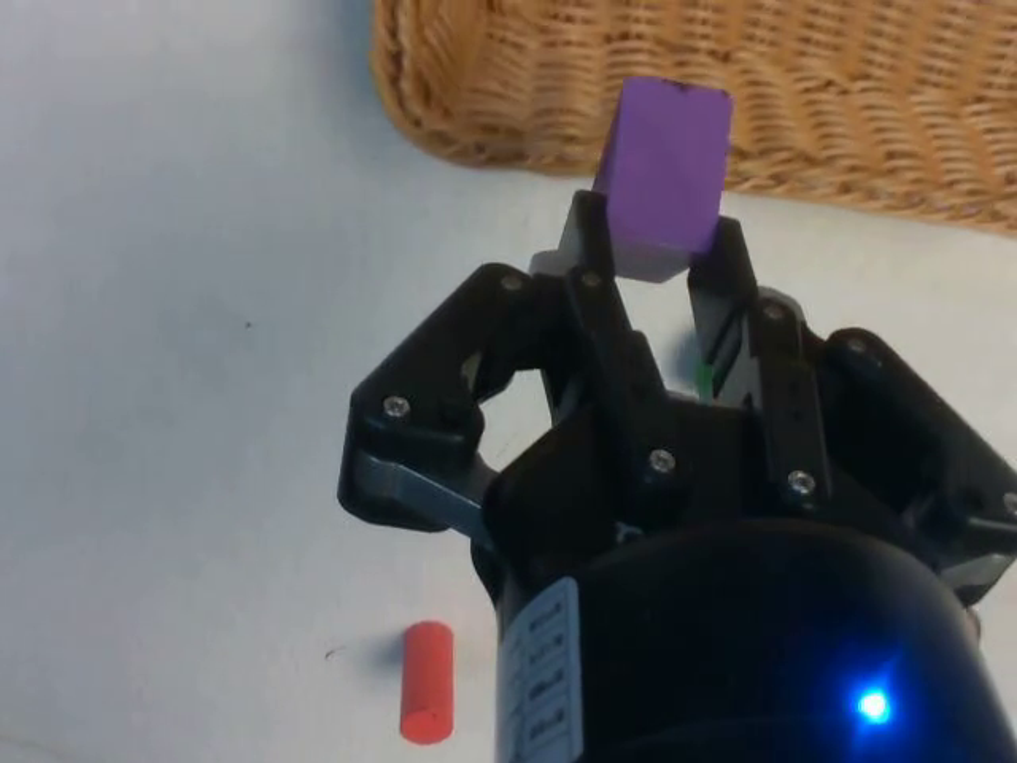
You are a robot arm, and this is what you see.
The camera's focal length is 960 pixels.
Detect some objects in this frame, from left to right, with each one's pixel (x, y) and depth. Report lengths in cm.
- red cylinder: [428, 666]; 51.7 cm
- wicker basket: [900, 107]; 35.7 cm

